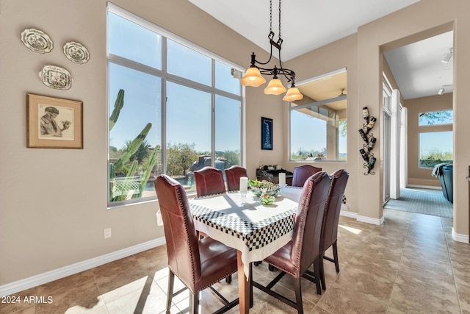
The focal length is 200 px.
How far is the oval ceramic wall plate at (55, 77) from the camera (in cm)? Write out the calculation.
Edge pixels: (39, 76), (71, 76)
Real span ≈ 33.4 cm
Apparent span = 71 - 39 = 32 px
Distance = focal length * real span / apparent span = 200 * 33.4 / 32 = 208.8 cm
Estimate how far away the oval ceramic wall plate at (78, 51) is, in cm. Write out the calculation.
Edge pixels: (63, 52), (89, 52)
Real span ≈ 28.1 cm
Apparent span = 89 - 63 = 26 px
Distance = focal length * real span / apparent span = 200 * 28.1 / 26 = 216.2 cm
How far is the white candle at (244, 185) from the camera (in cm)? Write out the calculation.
Edge pixels: (243, 176), (243, 192)
Real span ≈ 16.4 cm
Apparent span = 192 - 176 = 16 px
Distance = focal length * real span / apparent span = 200 * 16.4 / 16 = 205.0 cm
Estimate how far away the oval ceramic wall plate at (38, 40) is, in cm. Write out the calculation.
Edge pixels: (22, 31), (51, 50)
Real span ≈ 34.2 cm
Apparent span = sqrt((51 - 22)^2 + (50 - 31)^2) = 35 px
Distance = focal length * real span / apparent span = 200 * 34.2 / 35 = 195.4 cm
